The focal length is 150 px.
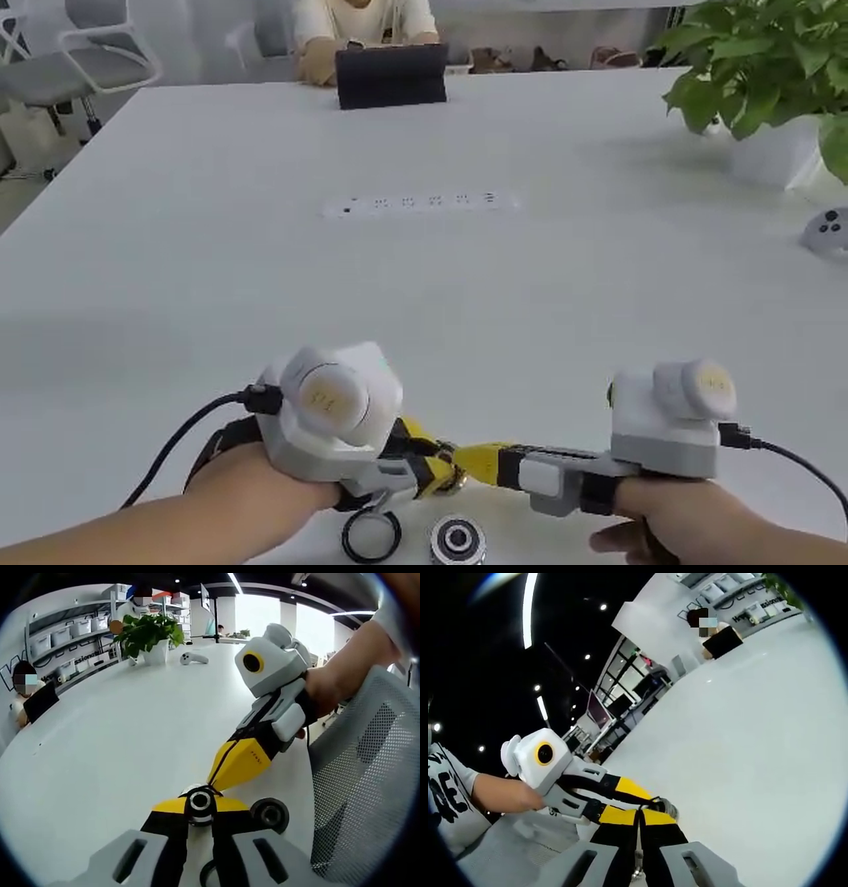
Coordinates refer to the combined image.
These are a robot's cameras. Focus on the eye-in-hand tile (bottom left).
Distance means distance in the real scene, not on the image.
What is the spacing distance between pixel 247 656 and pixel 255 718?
0.073m

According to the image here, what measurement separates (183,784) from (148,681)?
408 mm

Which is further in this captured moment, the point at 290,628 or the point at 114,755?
the point at 290,628

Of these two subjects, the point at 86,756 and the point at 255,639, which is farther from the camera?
the point at 86,756

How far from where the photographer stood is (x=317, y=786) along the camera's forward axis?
159 mm

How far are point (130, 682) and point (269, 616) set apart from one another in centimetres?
516.2

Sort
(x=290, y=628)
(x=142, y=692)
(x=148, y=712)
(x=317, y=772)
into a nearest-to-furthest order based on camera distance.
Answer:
(x=317, y=772) → (x=148, y=712) → (x=142, y=692) → (x=290, y=628)

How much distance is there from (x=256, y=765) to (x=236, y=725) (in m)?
0.138

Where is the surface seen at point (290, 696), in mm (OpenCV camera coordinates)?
(77, -33, 119)

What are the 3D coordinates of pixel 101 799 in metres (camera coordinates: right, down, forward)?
(-0.135, 0.086, 0.128)

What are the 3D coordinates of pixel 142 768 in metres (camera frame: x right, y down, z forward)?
(-0.090, 0.051, 0.172)

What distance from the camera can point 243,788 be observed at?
15.1 centimetres

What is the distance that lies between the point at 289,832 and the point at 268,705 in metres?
0.141

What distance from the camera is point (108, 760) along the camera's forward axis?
180 mm

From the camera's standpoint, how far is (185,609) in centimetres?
310.1

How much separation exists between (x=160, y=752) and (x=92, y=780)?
11.7 cm

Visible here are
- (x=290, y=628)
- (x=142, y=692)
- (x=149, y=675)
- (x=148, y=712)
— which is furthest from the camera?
(x=290, y=628)

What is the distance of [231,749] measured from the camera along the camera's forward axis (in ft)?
0.405

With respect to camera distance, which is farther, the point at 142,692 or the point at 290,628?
the point at 290,628

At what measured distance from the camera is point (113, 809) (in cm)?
12.1

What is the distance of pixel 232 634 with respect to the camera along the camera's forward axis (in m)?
3.415

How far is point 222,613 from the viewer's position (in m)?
3.732

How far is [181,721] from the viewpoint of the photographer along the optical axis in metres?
0.253
